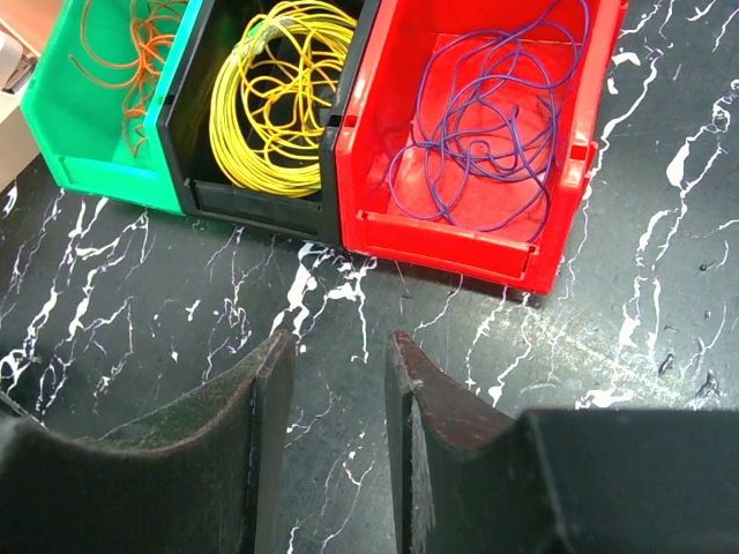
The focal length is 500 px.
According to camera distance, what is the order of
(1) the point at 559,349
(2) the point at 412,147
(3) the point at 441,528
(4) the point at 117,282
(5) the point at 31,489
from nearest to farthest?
(5) the point at 31,489, (3) the point at 441,528, (1) the point at 559,349, (2) the point at 412,147, (4) the point at 117,282

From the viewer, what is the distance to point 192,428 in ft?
0.240

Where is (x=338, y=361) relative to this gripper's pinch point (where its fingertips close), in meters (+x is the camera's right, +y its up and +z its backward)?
(-0.010, -0.035, -0.168)

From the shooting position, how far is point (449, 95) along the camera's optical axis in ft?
1.086

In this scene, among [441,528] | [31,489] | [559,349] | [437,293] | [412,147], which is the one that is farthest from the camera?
[412,147]

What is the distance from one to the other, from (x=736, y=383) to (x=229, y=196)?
303mm

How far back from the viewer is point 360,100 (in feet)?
0.858

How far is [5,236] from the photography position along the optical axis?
426 millimetres

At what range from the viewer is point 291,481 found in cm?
30.7

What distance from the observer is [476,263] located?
27.1 centimetres

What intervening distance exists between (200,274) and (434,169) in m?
0.182

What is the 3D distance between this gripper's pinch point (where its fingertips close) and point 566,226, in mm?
142

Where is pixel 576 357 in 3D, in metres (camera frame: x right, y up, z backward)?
(0.115, -0.045, -0.279)

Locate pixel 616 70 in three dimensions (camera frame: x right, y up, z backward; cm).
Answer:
(15.3, 12.8, -31.1)

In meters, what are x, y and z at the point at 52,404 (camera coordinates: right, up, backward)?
(-0.240, -0.097, -0.371)

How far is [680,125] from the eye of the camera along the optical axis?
29.3cm

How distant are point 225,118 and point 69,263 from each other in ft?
0.628

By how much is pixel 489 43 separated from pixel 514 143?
80 millimetres

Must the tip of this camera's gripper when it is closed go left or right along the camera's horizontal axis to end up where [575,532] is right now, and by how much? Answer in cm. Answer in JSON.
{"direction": "right", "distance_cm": 2.3}

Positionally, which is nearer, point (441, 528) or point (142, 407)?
point (441, 528)

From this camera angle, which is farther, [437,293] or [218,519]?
[437,293]

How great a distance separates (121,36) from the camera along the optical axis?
0.387 metres

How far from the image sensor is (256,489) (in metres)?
0.102

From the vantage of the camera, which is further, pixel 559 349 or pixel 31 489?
pixel 559 349

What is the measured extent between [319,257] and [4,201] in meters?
0.312

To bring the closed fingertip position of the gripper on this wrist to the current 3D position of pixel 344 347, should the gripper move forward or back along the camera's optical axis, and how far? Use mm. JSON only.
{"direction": "forward", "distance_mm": 169}

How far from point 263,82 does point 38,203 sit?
0.235m
